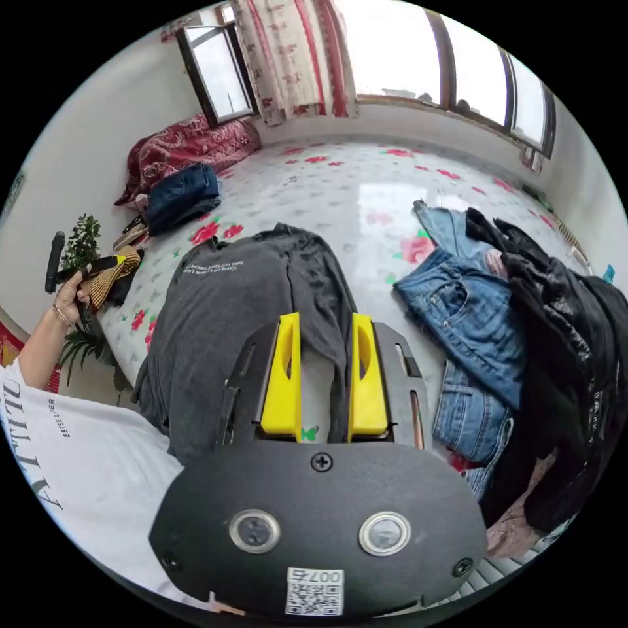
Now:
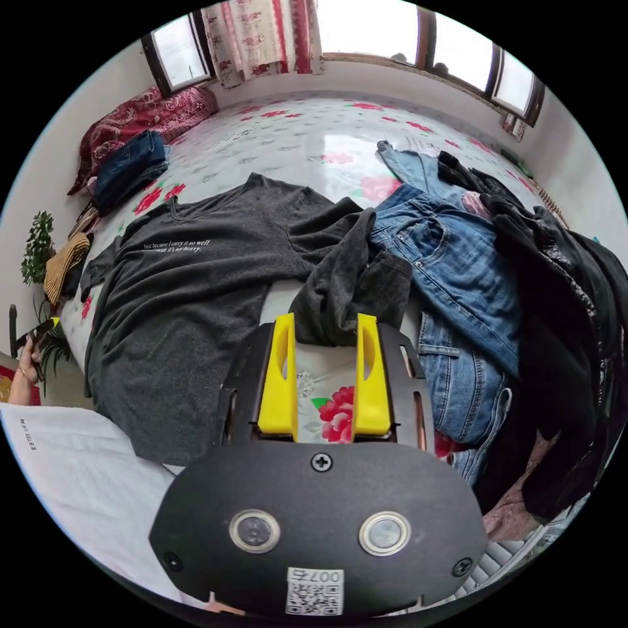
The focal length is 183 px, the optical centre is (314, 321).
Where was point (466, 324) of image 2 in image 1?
[479, 370]
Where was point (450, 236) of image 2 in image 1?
[472, 298]
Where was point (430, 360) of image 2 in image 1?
[450, 396]
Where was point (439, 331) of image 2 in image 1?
[458, 375]
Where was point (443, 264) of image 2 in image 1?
[465, 322]
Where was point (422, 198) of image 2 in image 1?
[451, 262]
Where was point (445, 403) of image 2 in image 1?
[460, 428]
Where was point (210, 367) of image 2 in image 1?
hidden
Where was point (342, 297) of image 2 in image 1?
hidden
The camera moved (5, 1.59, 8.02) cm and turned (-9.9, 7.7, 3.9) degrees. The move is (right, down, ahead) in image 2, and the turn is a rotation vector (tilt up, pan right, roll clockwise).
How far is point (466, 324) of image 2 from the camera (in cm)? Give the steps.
Match in image 1: (479, 370)
Lens distortion: too large to triangulate
Depth by eye: about 17.6 cm
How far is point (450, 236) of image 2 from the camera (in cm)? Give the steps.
Match in image 1: (472, 298)
Lens distortion: too large to triangulate
Depth by eye: about 21.5 cm
